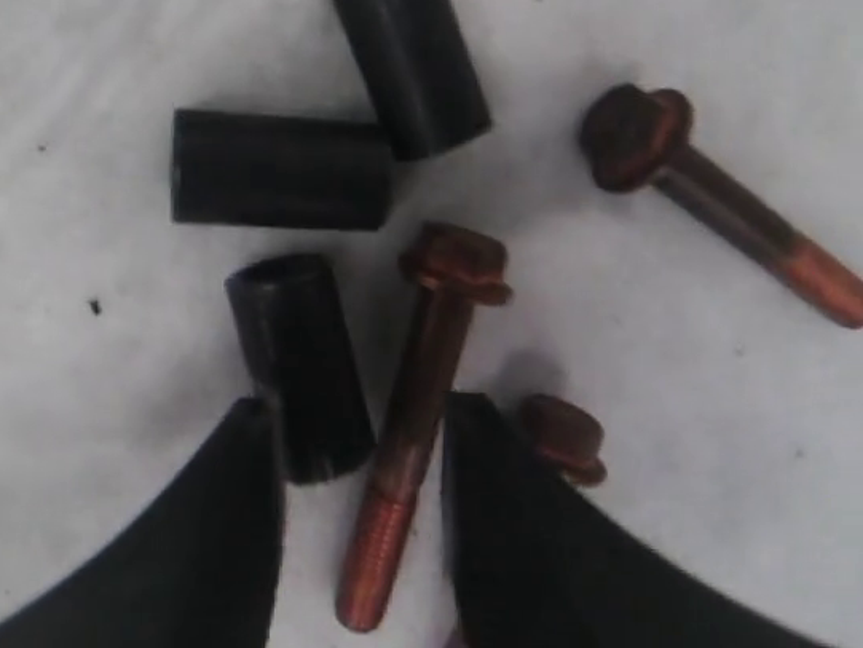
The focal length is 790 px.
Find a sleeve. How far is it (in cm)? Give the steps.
Pixel: (300, 371)
Opposite edges: (274, 257), (329, 480)
Size in pixels = sqrt((329 - 274)^2 + (480 - 257)^2) = 230 px
Physical size: about 3.8 cm
Depth = focal length * physical size / size in pixels = 790 * 3.8 / 230 = 13.1 cm
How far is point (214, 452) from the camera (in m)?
0.096
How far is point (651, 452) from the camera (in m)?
0.162
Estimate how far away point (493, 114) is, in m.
0.144
